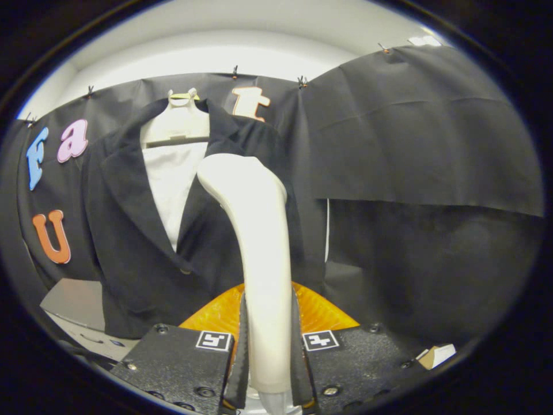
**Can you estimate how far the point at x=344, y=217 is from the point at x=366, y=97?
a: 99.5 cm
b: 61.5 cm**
b

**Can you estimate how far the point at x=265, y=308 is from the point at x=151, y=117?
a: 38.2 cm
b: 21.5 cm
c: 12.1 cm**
a

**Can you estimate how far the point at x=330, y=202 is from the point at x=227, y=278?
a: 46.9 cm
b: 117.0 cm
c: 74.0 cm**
c

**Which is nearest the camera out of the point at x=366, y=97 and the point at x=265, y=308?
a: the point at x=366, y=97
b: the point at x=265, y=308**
b

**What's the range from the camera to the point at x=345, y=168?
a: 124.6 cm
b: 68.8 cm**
b

